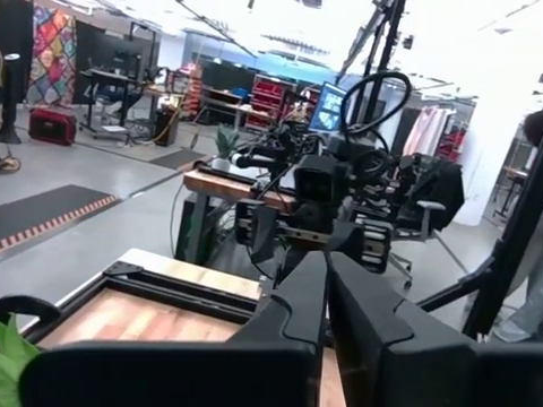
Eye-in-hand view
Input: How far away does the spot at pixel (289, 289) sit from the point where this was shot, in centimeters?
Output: 7.8
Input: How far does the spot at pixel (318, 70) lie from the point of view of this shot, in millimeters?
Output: 5367
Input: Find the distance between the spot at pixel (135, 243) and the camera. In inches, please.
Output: 115.3
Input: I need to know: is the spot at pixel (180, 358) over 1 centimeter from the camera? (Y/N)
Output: Y
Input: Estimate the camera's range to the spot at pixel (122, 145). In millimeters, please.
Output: 5734
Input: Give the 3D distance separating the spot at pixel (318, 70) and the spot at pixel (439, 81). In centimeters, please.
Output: 173.5
